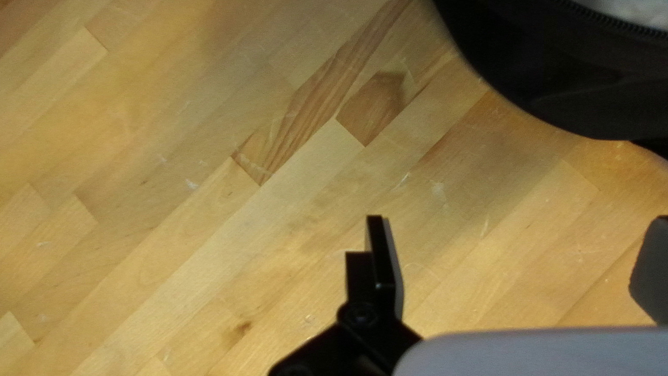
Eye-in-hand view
Question: Under 20 cm from the camera, point (145, 301)? Reply YES or NO.
Answer: NO

Question: What's the distance from my viewpoint to point (316, 296)? A rough figure will do.
Answer: about 25 cm

Question: Guess how far point (507, 282) is from the lens. A rough figure will do.
Answer: about 24 cm

Question: Distance of point (537, 140) relative to point (89, 277)? A rough figure will do.
Answer: about 28 cm

